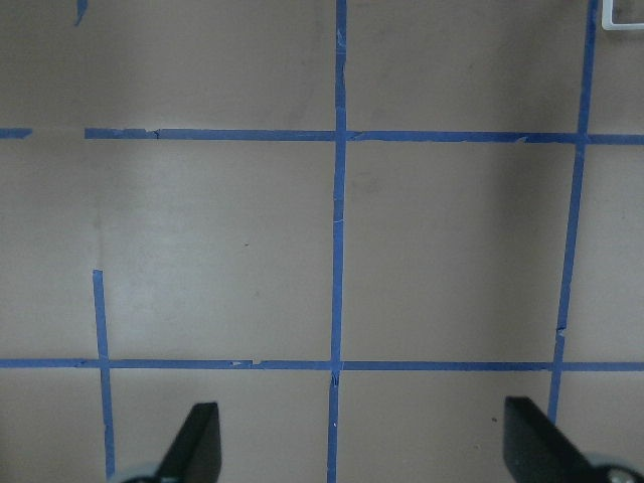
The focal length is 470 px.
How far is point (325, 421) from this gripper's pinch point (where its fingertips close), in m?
0.377

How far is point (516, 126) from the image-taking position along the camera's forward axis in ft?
1.499

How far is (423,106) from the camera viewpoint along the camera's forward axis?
453mm

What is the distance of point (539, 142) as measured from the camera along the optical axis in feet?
1.509

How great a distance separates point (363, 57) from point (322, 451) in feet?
1.361

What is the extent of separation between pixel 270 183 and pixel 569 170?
0.976ft

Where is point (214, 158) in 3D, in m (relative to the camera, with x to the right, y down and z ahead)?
(-0.107, -0.082, 0.460)

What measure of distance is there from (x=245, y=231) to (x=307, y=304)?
99 millimetres

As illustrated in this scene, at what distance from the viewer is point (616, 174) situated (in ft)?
1.529

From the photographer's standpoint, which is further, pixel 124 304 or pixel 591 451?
pixel 591 451

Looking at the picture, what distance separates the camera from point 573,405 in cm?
51.0

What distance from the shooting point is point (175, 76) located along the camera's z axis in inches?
17.55

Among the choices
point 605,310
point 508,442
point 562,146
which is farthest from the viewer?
point 605,310

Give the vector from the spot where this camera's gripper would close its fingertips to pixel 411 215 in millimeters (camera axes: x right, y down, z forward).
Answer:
(76, -84, 311)

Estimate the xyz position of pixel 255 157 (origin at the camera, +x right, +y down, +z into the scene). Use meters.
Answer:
(-0.068, -0.083, 0.460)

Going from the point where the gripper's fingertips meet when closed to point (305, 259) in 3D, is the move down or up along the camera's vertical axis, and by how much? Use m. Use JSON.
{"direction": "up", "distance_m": 0.040}

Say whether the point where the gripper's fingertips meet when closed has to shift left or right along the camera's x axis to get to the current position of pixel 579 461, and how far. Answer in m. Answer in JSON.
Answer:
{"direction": "right", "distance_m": 0.049}

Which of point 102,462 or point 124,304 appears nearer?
point 124,304

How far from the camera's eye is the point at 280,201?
0.468m

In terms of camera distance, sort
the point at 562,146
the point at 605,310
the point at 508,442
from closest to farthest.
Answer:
the point at 508,442
the point at 562,146
the point at 605,310

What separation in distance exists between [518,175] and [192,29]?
34.5cm

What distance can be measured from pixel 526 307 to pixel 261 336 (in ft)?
0.919

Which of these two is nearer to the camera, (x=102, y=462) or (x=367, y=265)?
(x=367, y=265)

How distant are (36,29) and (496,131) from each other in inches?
17.67

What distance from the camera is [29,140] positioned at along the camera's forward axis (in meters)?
0.455

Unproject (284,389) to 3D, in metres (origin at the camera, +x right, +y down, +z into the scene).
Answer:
(-0.043, 0.160, 0.504)

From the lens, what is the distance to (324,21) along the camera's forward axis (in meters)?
0.438
